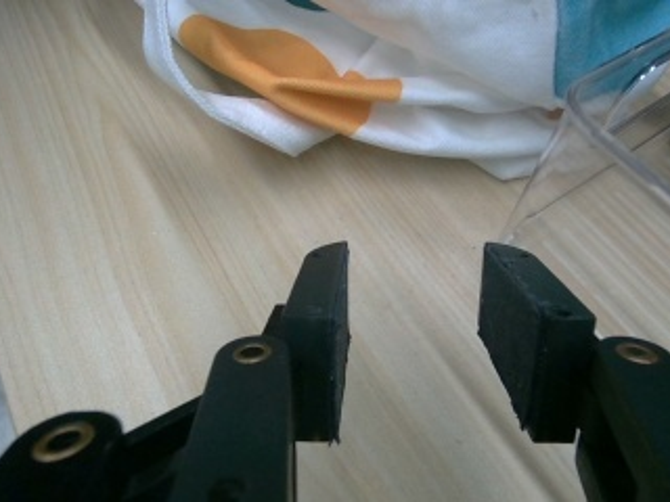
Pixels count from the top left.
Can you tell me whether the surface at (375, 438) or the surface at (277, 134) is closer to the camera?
the surface at (375, 438)
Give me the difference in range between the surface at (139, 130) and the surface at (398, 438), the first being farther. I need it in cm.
around 6.6 cm
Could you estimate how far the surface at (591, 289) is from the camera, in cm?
around 16.1 cm
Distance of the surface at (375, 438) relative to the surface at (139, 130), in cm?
around 16.5 cm
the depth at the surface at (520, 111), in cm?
around 16.2 cm
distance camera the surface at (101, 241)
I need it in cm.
around 18.5 cm
